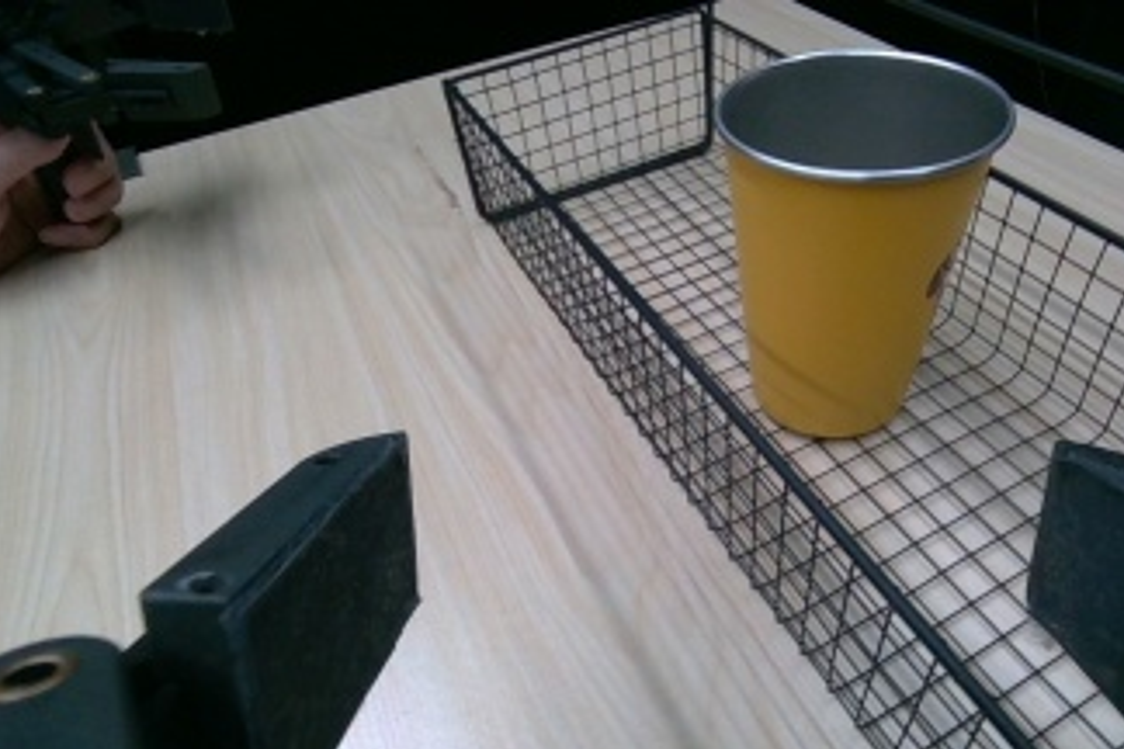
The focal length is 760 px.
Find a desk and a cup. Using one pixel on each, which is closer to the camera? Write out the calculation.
Desk: pixel (303, 345), depth ~ 35.0 cm
Cup: pixel (851, 244), depth ~ 21.0 cm
Comparison: 21.0 < 35.0
Closer: cup
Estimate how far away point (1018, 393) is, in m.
0.294
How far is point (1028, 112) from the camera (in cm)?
45.6
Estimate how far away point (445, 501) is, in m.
0.279
